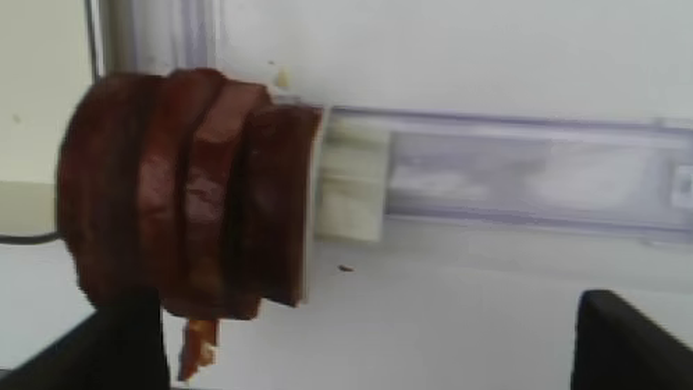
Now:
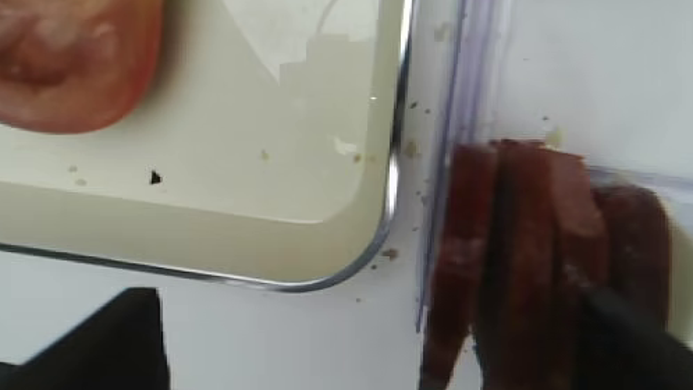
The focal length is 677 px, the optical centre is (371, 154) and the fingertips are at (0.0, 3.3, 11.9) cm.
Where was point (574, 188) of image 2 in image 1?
[228, 107]
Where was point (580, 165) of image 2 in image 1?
[257, 90]
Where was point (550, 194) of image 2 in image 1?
[186, 108]
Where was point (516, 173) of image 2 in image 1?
[159, 91]
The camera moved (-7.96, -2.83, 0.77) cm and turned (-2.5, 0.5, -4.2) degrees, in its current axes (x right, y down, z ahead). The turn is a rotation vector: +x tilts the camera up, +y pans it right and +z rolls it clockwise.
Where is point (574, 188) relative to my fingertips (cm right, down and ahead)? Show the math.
In image 1: (228, 107)
Lens distortion: small
Without the rotation = (228, 107) rotated by (2.5, -0.5, 4.2) degrees = (226, 66)
Disparity in x = 226 − 574 = -348 px
Pixels from centre = 226 − 371 = -145 px
Depth = (focal length × move right − pixels from centre × move ahead) ÷ disparity = (677 × (-7.96) − (-145) × 0.77) ÷ (-348) = (-5388.92 − (-111.65)) ÷ (-348) = -5277.27 ÷ (-348) = 15.2 cm
Right of the camera = (x − centre x) × depth ÷ focal length = (574 − 371) × 15.2 ÷ 677 = 4.6 cm
Down from the camera = (y − centre y) × depth ÷ focal length = (188 − 154) × 15.2 ÷ 677 = 0.8 cm
From the fingertips = (right, down, depth) − fingertips = (4.6, 0.8, 15.2) − (0.0, 3.3, 11.9) = (4.6, -2.5, 3.3) cm
Between the fingers? no
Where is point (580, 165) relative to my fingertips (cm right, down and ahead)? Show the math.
In image 1: (257, 90)
Lens distortion: small
Without the rotation = (257, 90) rotated by (2.5, -0.5, 4.2) degrees = (256, 51)
Disparity in x = 256 − 580 = -324 px
Pixels from centre = 256 − 371 = -115 px
Depth = (focal length × move right − pixels from centre × move ahead) ÷ disparity = (677 × (-7.96) − (-115) × 0.77) ÷ (-324) = (-5388.92 − (-88.55)) ÷ (-324) = -5300.37 ÷ (-324) = 16.4 cm
Right of the camera = (x − centre x) × depth ÷ focal length = (580 − 371) × 16.4 ÷ 677 = 5.1 cm
Down from the camera = (y − centre y) × depth ÷ focal length = (165 − 154) × 16.4 ÷ 677 = 0.3 cm
From the fingertips = (right, down, depth) − fingertips = (5.1, 0.3, 16.4) − (0.0, 3.3, 11.9) = (5.1, -3.0, 4.5) cm
Between the fingers? no
